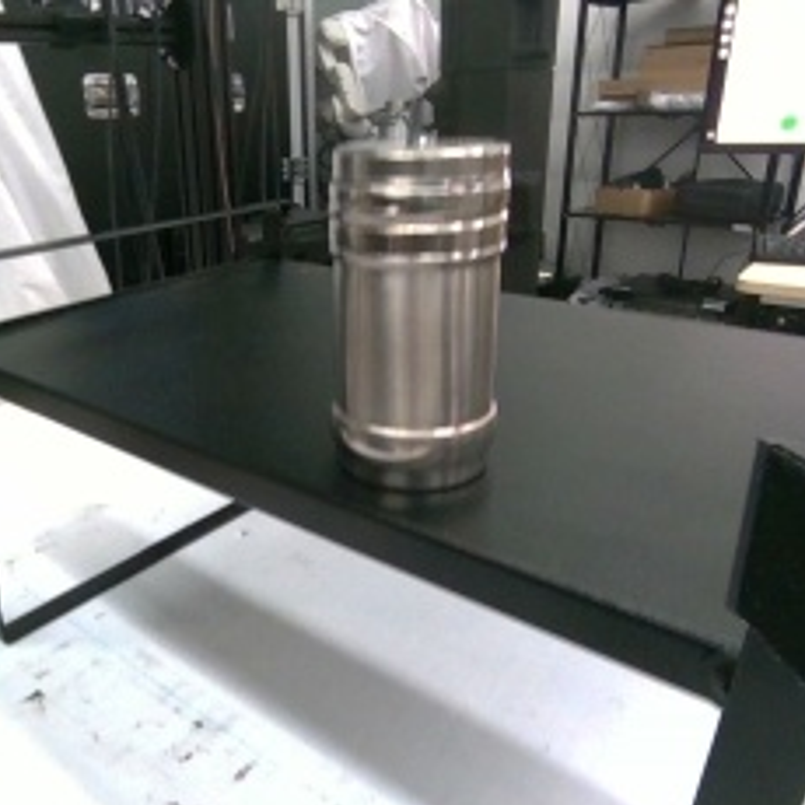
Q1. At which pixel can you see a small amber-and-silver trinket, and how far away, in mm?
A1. I'd need a view that shows the small amber-and-silver trinket, and this one doesn't.

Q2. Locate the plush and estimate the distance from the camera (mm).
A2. I can't spot any plush.

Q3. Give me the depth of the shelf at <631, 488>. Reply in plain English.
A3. The z-distance from the camera to the shelf at <631, 488> is 183 millimetres.

